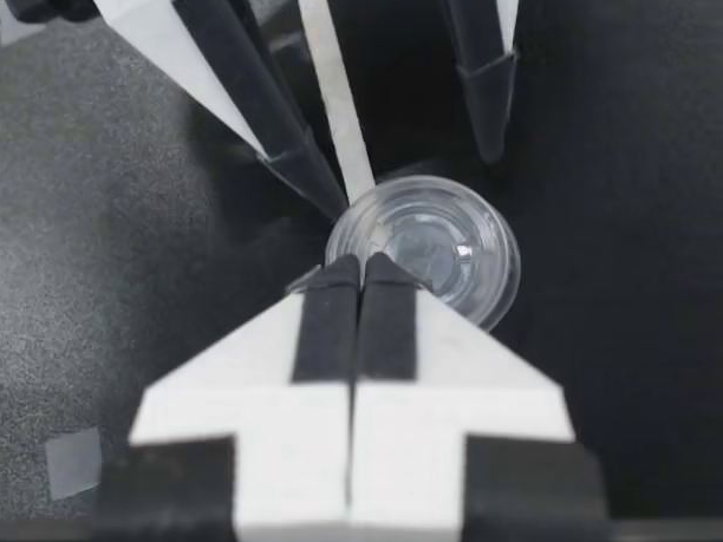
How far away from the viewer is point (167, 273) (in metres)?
0.24

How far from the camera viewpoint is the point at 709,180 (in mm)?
206

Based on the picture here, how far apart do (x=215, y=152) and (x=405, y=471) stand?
196 millimetres

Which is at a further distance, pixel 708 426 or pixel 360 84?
pixel 360 84

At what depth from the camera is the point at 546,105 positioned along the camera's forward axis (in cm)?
22.2

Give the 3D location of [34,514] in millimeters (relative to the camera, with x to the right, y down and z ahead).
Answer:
(-100, 75, 228)

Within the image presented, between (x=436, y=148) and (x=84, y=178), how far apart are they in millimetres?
120

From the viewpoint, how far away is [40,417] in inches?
9.25

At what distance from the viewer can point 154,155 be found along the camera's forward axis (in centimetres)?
25.0

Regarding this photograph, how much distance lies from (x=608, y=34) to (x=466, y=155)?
5.5cm

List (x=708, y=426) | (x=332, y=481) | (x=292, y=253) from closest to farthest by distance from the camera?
1. (x=332, y=481)
2. (x=708, y=426)
3. (x=292, y=253)

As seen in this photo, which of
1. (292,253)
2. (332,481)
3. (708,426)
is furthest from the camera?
(292,253)

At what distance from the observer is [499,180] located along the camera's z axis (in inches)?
8.64

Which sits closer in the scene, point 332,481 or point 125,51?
point 332,481

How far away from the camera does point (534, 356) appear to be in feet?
0.67

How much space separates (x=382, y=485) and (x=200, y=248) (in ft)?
0.60

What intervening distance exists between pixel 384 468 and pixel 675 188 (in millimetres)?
171

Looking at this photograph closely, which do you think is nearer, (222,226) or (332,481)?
(332,481)

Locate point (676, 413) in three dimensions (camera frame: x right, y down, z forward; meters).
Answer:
(0.080, 0.037, 0.192)

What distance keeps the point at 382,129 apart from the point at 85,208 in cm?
10.3

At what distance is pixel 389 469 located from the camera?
0.06 m

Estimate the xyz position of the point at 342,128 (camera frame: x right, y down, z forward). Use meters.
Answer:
(-0.006, -0.045, 0.236)

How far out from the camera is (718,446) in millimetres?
188
